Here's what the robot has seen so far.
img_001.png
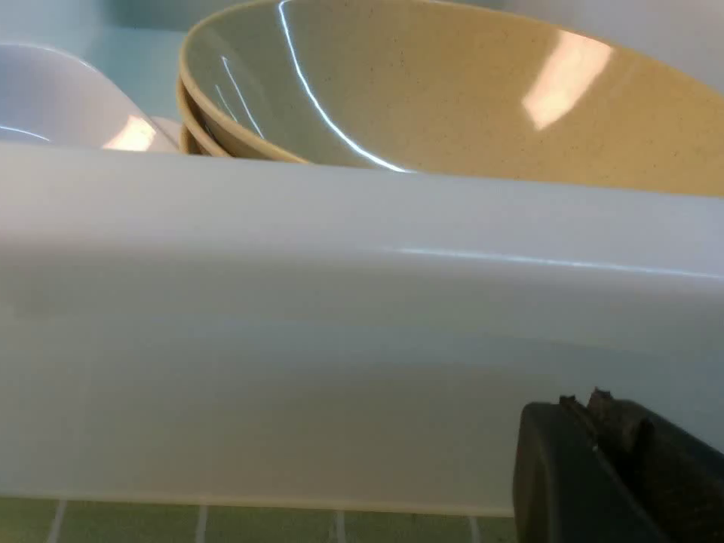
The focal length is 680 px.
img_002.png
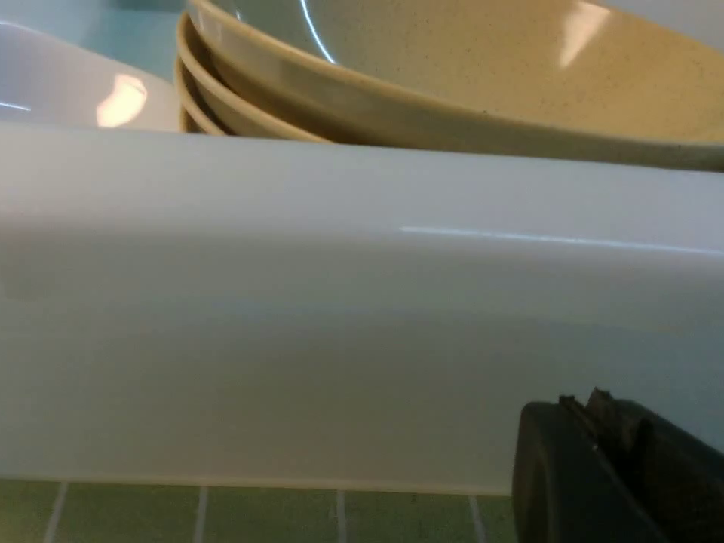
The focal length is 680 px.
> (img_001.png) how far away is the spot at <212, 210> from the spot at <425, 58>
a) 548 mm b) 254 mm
b)
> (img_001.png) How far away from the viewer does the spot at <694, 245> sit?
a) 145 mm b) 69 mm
a)
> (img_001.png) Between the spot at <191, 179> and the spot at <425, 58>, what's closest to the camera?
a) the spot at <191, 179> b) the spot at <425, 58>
a)
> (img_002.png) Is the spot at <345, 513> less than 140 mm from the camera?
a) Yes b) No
b)
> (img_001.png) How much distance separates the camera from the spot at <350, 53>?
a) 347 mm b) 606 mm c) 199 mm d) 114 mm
a)
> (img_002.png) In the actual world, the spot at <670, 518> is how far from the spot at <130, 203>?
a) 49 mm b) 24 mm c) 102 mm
c)
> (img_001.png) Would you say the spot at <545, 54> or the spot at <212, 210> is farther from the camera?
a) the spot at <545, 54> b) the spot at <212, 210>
a)
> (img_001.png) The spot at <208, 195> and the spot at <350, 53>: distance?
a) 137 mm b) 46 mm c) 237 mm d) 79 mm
c)
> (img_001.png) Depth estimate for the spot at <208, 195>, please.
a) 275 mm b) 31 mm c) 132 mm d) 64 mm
c)
